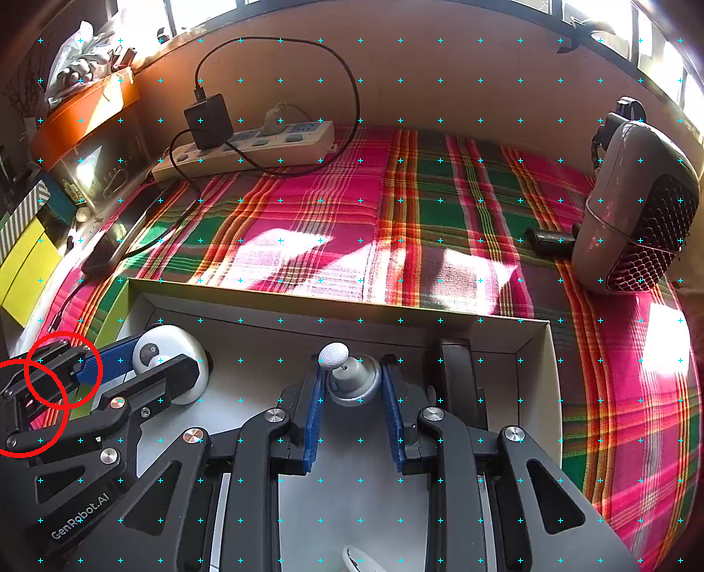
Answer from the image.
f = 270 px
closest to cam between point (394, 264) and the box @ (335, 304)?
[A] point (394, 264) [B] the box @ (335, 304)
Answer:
B
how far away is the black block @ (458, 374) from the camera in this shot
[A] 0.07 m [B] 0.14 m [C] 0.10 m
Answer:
C
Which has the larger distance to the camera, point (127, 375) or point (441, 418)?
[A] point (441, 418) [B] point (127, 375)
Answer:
B
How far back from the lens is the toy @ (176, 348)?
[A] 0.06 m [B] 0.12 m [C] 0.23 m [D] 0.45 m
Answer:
B
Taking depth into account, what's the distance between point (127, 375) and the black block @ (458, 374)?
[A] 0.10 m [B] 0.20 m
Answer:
B
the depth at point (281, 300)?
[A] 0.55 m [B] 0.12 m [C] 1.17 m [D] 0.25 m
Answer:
B
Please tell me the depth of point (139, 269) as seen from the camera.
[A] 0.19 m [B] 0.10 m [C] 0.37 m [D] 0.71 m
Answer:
A
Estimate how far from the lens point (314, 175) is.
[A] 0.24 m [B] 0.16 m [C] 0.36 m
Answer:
A
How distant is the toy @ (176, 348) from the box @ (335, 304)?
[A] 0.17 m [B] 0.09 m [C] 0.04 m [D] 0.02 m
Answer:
B
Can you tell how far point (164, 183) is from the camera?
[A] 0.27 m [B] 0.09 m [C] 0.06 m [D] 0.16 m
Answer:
A
